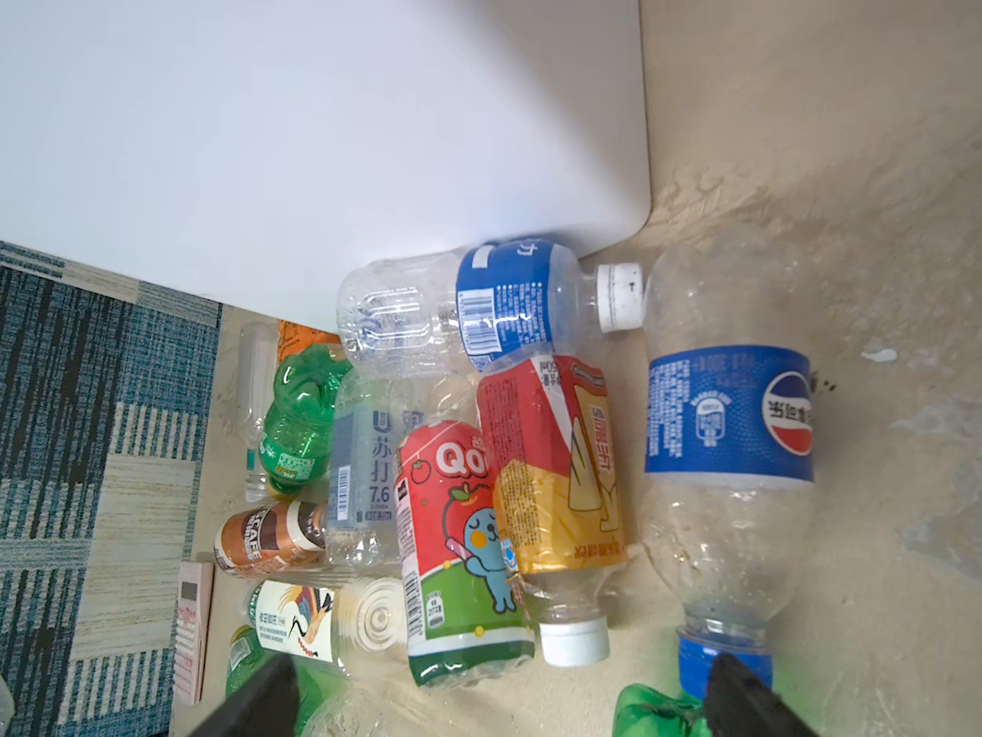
How far left/right must the TCP travel to sit in line with the green bottle at [297, 428]? I need it in cm. -> 15.5cm left
Depth to the green bottle at [297, 428], please. I need it in cm. -> 36.6cm
